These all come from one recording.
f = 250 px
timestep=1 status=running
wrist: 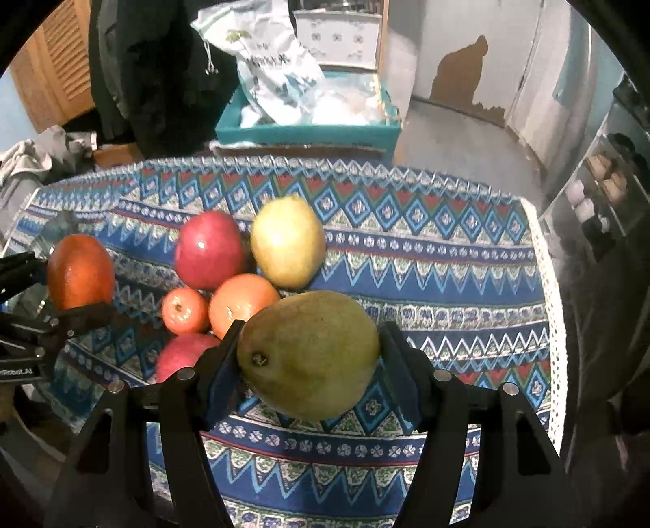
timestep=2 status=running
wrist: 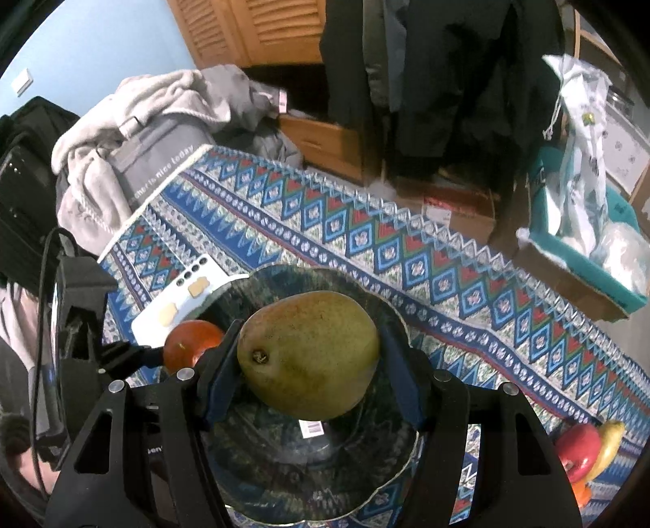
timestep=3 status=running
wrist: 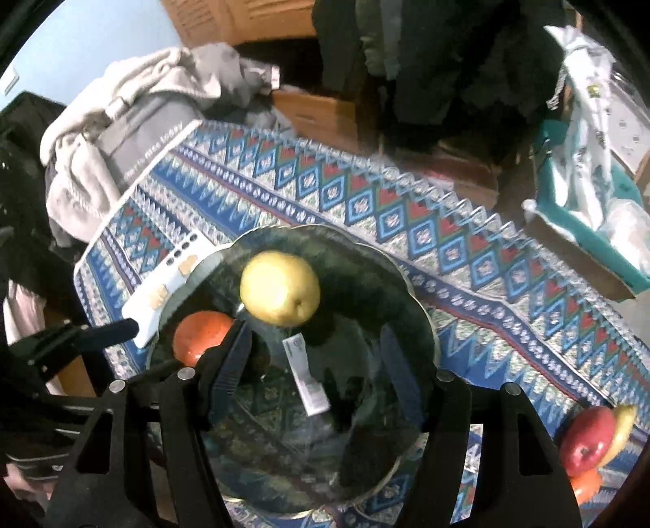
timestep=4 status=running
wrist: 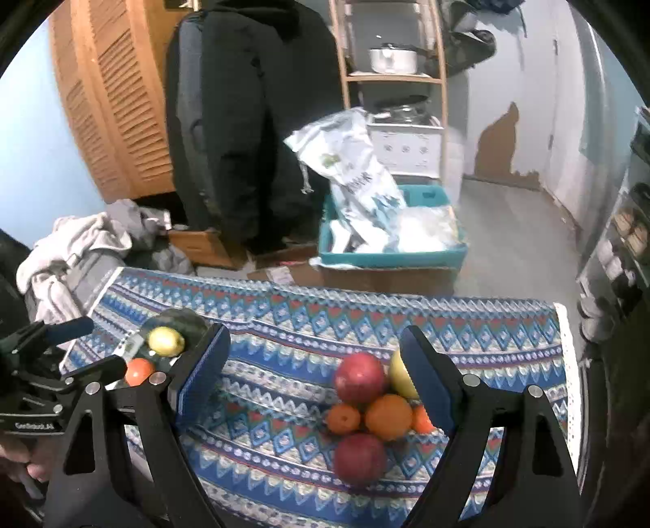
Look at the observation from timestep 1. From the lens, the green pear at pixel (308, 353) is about 86 millimetres away.
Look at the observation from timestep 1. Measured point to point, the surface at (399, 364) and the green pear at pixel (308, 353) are 35 millimetres apart.
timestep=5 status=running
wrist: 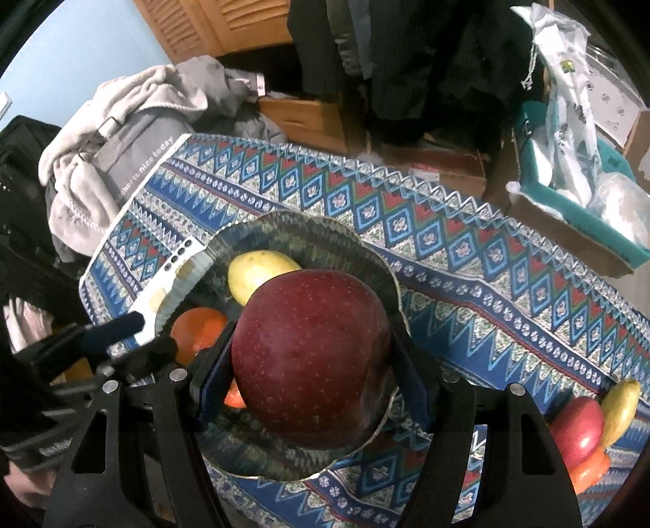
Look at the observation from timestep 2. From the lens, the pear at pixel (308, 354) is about 87 millimetres away.
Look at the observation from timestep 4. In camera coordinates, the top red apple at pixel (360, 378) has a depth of 289 millimetres.
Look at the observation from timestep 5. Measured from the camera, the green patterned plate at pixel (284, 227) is 285 millimetres away.
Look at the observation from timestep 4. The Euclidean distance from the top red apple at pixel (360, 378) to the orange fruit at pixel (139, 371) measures 386 millimetres.
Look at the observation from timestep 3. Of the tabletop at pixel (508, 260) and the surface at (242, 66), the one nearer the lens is the tabletop at pixel (508, 260).
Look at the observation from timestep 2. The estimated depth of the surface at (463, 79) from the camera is 271 millimetres.
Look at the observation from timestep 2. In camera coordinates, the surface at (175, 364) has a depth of 167 millimetres.
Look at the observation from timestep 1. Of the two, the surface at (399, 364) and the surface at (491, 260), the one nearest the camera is the surface at (399, 364).
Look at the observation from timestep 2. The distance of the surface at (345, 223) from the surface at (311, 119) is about 621 millimetres.
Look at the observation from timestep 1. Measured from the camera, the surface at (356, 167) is 289 millimetres away.
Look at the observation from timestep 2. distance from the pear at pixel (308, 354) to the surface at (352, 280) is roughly 186 millimetres
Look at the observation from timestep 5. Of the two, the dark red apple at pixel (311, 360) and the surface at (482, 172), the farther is the surface at (482, 172).
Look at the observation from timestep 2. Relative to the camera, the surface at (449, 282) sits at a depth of 236 millimetres.
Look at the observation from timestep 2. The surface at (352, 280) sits 267 millimetres from the camera.
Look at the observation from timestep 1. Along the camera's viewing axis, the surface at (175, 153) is 745 millimetres out.
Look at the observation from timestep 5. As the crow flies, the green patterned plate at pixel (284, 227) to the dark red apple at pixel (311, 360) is 229 millimetres.
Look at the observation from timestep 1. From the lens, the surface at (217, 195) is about 292 millimetres away.
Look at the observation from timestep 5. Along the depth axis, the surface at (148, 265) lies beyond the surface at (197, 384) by 260 millimetres.
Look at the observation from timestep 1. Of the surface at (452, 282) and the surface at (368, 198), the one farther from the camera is the surface at (368, 198).
